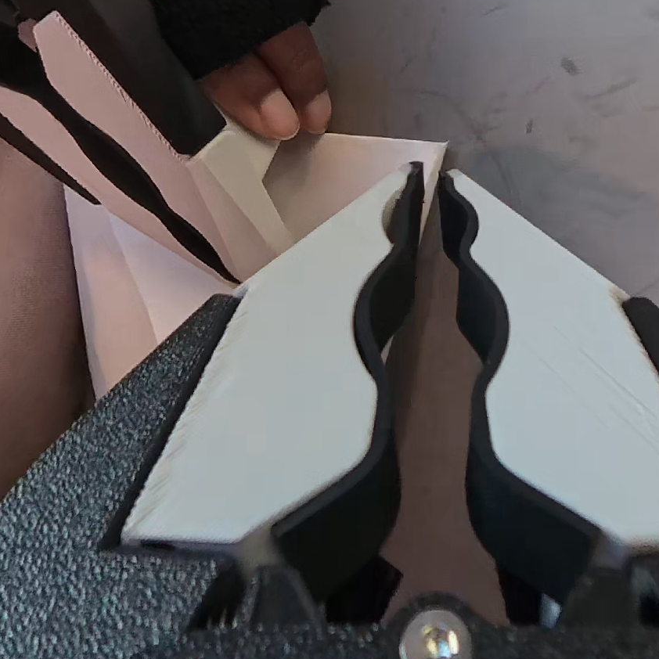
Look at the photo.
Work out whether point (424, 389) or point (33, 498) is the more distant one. Point (424, 389)
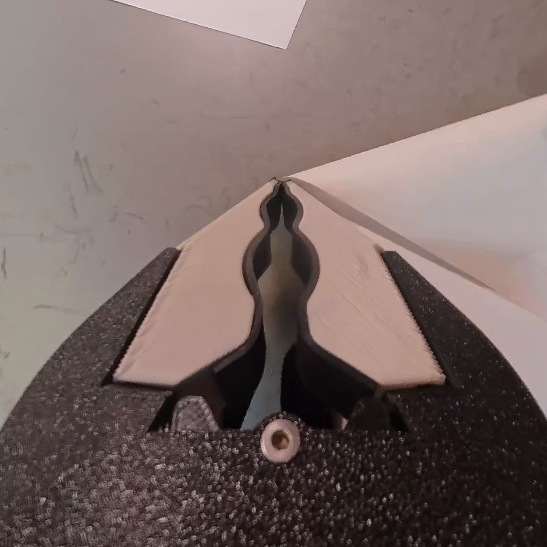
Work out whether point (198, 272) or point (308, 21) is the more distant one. Point (308, 21)
